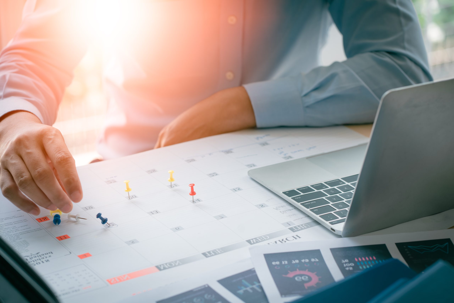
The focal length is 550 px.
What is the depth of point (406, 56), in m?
0.891
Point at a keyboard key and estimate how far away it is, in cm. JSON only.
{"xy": [309, 197], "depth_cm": 65.1}
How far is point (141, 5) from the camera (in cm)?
97.6
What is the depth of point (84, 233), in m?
0.597
